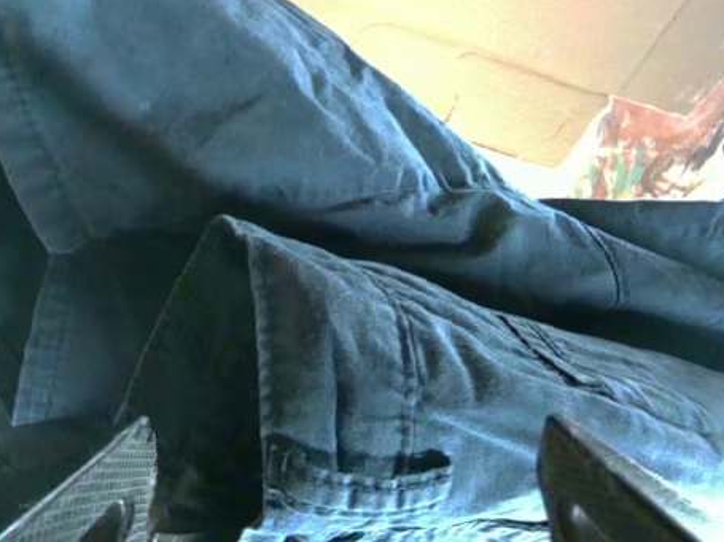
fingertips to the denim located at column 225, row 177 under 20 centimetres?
Yep
